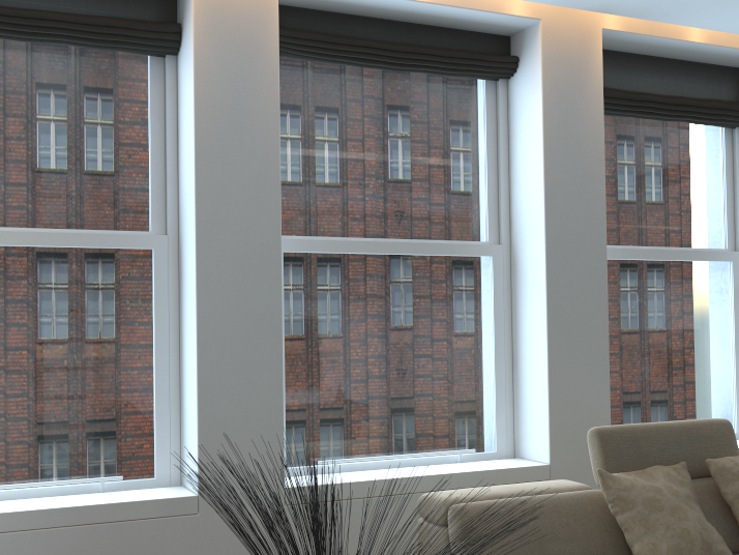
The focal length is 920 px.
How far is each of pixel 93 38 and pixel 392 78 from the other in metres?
1.55

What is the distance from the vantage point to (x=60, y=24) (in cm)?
407

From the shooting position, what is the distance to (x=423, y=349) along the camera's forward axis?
4.84 meters

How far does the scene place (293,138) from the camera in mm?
4651

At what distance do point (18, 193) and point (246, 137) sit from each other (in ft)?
3.43

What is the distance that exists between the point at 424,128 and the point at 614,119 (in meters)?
1.28

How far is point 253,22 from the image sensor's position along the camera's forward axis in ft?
13.8

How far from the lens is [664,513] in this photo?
3.69 m

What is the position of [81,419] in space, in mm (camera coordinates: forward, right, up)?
(4108, -1298, -641)

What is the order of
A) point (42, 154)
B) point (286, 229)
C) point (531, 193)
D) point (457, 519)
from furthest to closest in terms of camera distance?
point (531, 193) > point (286, 229) > point (42, 154) > point (457, 519)

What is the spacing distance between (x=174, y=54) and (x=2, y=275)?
1.29 m

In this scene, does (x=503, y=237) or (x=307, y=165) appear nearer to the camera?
(x=307, y=165)

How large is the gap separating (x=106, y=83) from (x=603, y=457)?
2.82m

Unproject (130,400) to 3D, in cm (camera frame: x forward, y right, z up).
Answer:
(421, -110, -56)

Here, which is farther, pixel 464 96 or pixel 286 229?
pixel 464 96

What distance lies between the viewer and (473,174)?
200 inches

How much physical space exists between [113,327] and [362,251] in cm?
131

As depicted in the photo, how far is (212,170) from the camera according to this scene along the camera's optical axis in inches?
161

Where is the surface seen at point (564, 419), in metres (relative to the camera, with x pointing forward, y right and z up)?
(4.78, 1.02, -0.74)

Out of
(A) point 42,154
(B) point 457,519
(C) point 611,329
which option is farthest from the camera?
(C) point 611,329

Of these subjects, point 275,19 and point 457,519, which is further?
point 275,19

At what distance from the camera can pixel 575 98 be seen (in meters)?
4.93

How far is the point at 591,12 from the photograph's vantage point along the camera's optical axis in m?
5.00
